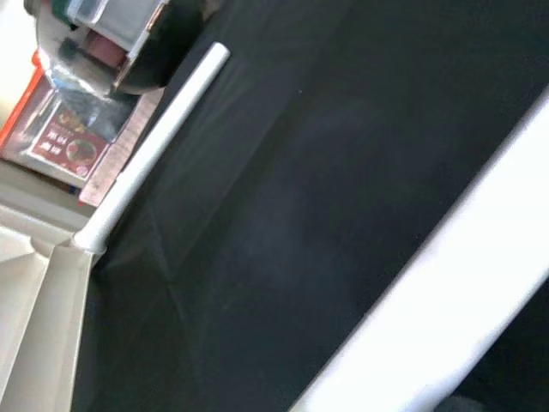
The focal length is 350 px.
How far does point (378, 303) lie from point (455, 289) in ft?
0.051

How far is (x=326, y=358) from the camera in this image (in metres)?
0.114

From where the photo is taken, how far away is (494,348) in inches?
2.81

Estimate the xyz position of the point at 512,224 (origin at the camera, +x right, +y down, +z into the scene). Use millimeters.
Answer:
(45, 4, 66)

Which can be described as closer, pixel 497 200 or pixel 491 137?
pixel 497 200

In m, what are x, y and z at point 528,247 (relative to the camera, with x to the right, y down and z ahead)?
(0.047, 0.008, 0.064)

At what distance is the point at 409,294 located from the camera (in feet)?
0.237

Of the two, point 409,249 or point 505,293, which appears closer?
point 505,293

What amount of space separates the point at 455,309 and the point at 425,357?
11mm

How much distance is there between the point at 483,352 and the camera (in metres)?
0.067

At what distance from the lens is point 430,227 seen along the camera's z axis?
0.108 metres

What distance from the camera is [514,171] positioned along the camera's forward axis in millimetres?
69

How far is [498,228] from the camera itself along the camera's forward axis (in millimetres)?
67

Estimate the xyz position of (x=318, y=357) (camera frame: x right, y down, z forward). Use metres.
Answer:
(0.015, 0.052, 0.117)

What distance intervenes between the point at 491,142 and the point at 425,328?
0.223ft

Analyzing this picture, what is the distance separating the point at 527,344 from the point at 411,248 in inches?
1.73

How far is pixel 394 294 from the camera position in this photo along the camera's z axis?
0.243 feet

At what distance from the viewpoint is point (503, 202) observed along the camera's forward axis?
0.068 meters

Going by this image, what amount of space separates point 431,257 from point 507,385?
29 mm

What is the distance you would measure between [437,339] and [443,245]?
0.018 metres
